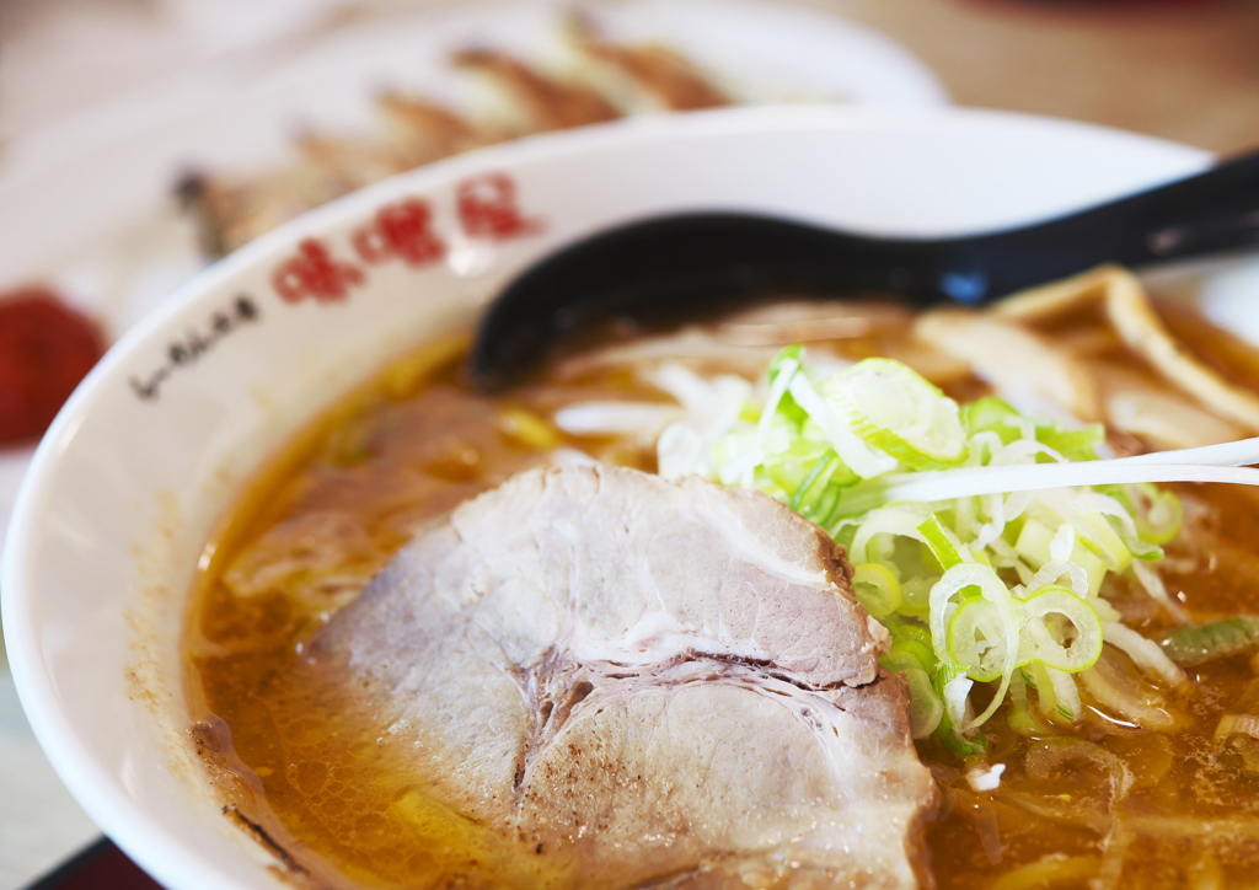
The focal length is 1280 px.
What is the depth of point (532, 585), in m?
0.16
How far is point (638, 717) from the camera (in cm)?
15.1
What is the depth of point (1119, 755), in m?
0.16
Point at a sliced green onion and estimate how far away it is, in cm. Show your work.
Position in the image: (898, 413)
Edge pixels: (834, 376), (965, 454)
Apparent span = sqrt((965 - 834)**2 + (454 - 376)**2) = 152 px
True span ~ 2.0 cm
Depth = focal length * true span / apparent span = 1280 * 2.0 / 152 = 16.8 cm
